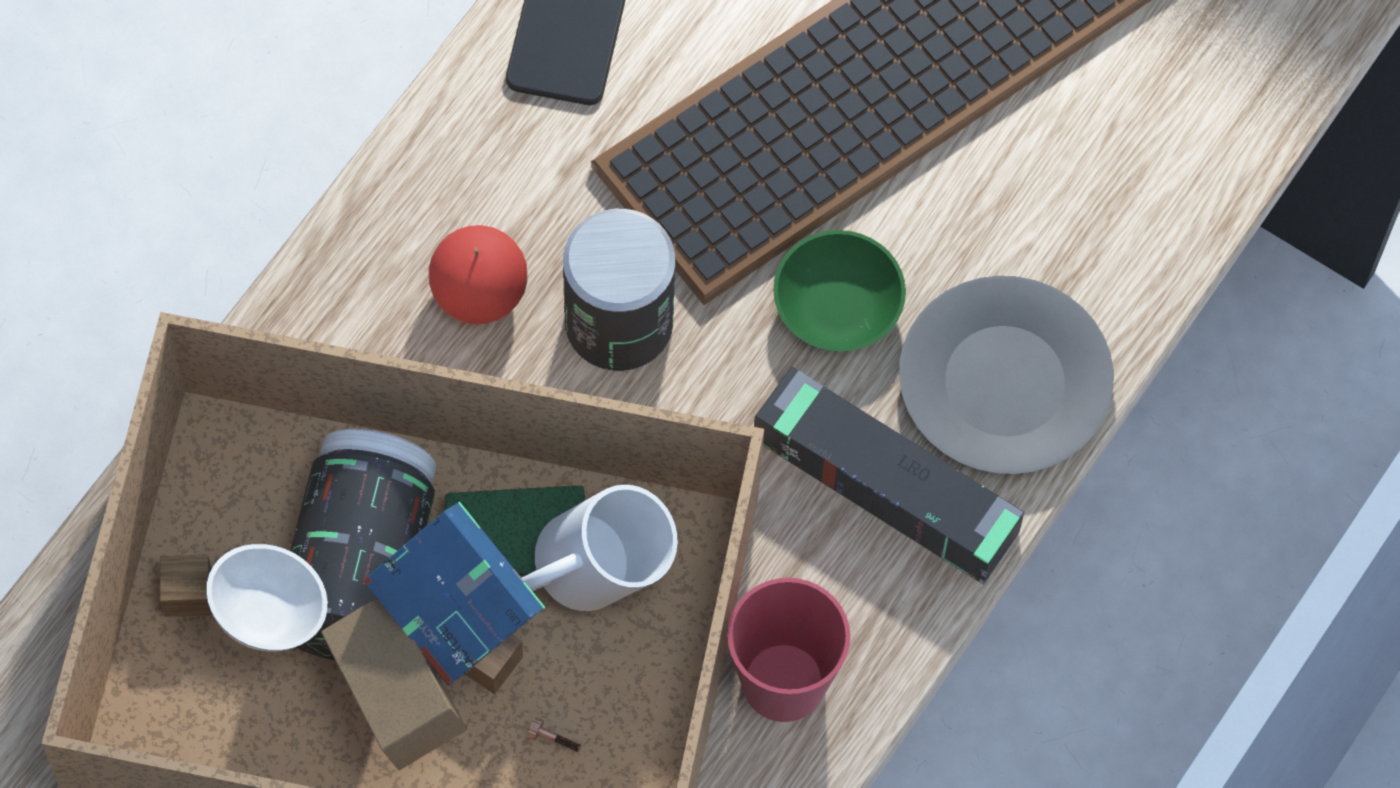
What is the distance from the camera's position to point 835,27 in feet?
9.749

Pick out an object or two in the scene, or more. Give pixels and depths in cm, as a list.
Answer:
- box [453,593]: 267.2 cm
- bowl [839,290]: 290.6 cm

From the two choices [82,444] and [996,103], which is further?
[82,444]

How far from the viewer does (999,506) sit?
280.7 cm

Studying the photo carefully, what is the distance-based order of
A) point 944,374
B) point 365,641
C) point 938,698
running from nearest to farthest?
point 365,641, point 944,374, point 938,698

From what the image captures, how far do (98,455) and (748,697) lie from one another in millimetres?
1130

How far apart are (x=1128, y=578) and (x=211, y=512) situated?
112.5 centimetres

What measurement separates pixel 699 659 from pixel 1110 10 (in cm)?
55.8

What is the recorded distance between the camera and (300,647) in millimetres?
2781

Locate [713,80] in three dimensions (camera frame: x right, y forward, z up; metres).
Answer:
(0.009, 2.954, 0.218)

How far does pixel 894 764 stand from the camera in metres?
3.646

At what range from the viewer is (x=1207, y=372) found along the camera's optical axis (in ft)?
12.436

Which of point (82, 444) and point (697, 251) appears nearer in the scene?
point (697, 251)

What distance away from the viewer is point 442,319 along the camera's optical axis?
289.7 cm

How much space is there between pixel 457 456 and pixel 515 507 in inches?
2.61

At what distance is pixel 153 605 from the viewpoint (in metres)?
2.811

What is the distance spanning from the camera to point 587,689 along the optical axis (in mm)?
2794

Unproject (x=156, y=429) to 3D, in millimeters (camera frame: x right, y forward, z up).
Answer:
(-357, 2794, -23)
